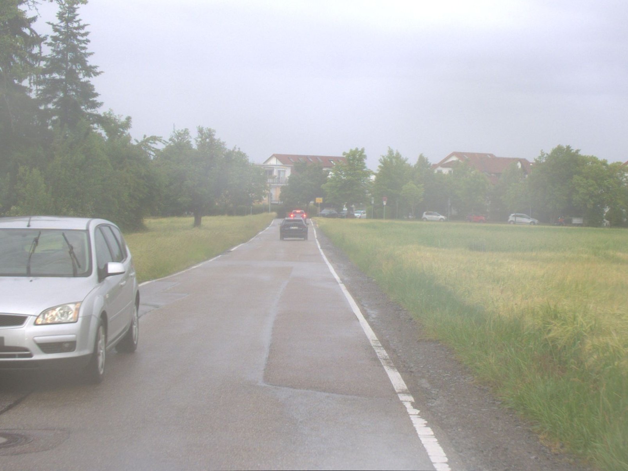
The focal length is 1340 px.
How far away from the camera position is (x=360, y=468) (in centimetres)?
830

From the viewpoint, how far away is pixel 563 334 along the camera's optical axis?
1237 cm

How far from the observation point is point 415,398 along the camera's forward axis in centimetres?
1151

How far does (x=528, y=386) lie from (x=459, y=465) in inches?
91.2

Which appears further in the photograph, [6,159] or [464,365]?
[6,159]

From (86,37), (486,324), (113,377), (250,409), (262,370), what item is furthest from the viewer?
(86,37)

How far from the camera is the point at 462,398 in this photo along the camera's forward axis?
11.5m

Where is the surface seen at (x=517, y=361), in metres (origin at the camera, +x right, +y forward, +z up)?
(1.81, 11.91, -1.11)

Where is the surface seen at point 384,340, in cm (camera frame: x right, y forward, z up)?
(88, 1681, -131)

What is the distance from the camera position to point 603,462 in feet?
25.7

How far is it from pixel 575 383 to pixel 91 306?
446 centimetres

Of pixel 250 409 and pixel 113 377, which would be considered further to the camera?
pixel 113 377

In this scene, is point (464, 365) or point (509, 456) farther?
point (464, 365)

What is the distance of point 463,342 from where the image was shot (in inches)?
585

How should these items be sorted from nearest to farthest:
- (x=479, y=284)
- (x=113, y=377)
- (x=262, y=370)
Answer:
(x=113, y=377) → (x=262, y=370) → (x=479, y=284)

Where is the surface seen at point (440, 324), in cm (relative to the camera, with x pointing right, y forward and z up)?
(167, 1771, -116)

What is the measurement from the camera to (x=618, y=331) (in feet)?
36.4

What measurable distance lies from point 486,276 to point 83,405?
11.9 metres

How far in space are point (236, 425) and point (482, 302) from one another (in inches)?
365

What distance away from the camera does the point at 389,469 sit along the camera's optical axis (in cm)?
821

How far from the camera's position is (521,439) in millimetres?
9316

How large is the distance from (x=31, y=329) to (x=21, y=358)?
28 cm

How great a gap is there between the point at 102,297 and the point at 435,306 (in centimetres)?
866
